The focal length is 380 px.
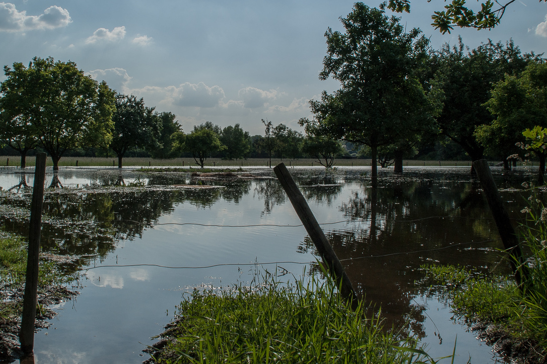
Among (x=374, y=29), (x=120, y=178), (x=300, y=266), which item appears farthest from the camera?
(x=120, y=178)

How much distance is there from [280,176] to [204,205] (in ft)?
43.4

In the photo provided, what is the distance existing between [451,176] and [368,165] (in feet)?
123

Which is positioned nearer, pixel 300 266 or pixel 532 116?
pixel 300 266

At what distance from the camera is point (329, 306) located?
145 inches

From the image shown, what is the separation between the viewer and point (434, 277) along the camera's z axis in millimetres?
7326

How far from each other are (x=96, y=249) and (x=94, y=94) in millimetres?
33163

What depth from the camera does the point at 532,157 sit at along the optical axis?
205 inches

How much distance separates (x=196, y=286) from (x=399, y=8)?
542cm

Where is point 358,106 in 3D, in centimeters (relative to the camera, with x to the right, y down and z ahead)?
(523, -480, 2478)

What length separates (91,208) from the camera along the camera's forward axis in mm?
14795

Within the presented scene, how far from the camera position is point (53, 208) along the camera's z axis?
46.8 ft

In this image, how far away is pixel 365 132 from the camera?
25568 mm

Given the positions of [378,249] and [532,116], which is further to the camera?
[532,116]

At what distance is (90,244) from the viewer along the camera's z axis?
9.21m

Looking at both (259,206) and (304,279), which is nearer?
(304,279)

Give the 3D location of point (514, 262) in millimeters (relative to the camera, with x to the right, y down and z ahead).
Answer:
(2869, 946, 5127)

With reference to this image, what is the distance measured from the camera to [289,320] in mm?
3621

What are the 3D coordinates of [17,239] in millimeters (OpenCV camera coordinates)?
(-6224, 1401, 8755)

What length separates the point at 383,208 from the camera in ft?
55.2

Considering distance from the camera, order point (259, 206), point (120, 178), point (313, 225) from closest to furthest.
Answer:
point (313, 225) < point (259, 206) < point (120, 178)

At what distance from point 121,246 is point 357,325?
24.4 ft

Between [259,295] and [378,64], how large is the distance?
22.6 m
